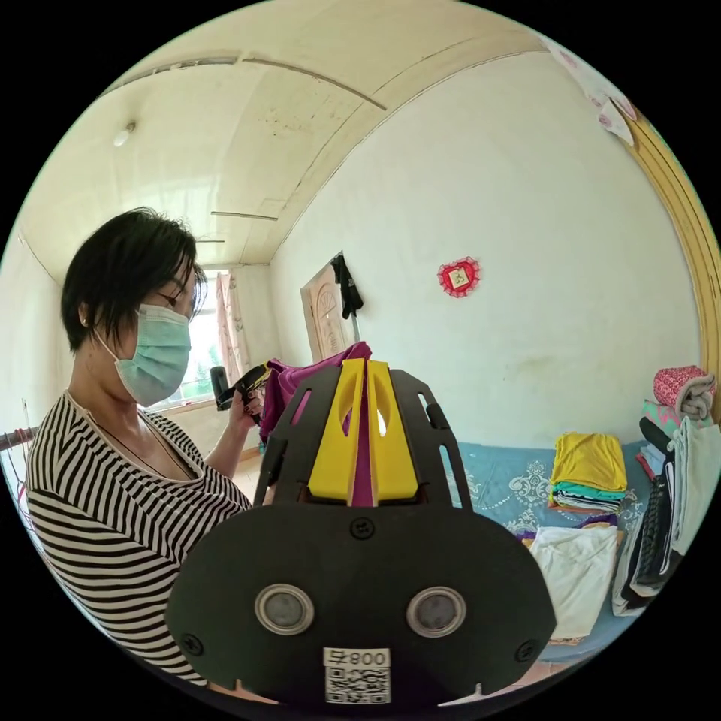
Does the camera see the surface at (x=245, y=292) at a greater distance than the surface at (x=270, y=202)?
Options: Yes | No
Yes
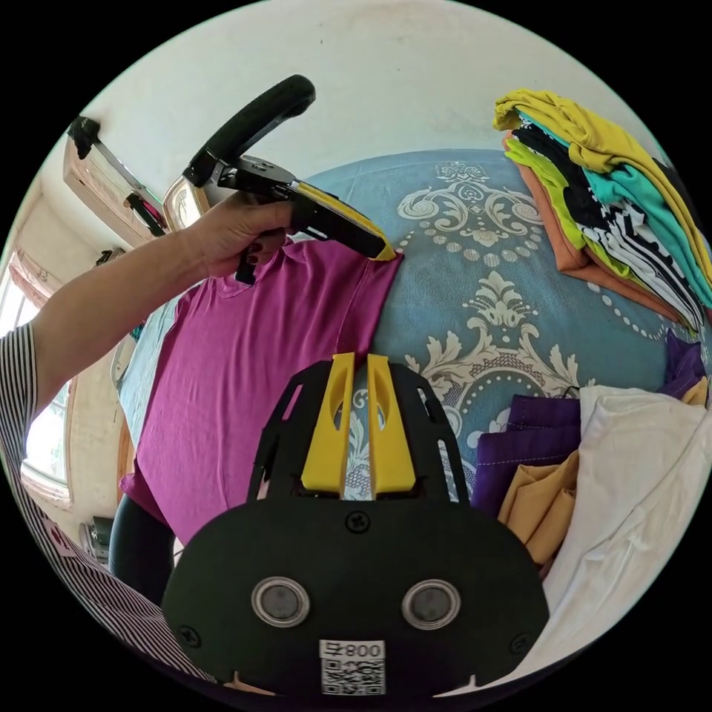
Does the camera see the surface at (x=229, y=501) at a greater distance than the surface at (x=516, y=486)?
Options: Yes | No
Yes
